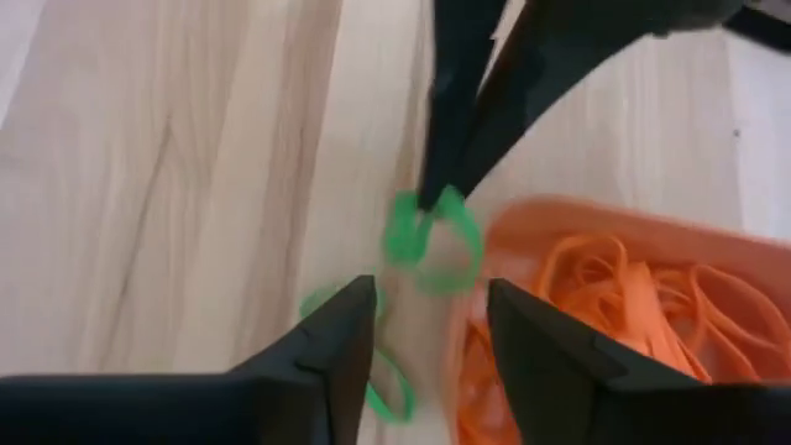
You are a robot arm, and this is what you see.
**Question:** Along the approach direction, how far is the orange basket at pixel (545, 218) past the fingertips?
**Answer:** about 5.0 cm

**Question:** Compute the up-down displacement of the orange basket from the gripper's pointing axis in the gripper's frame.
**Answer:** up by 0.4 cm

**Question:** What's the left-right separation from the fingertips to the orange basket?
**Answer:** right by 4.7 cm

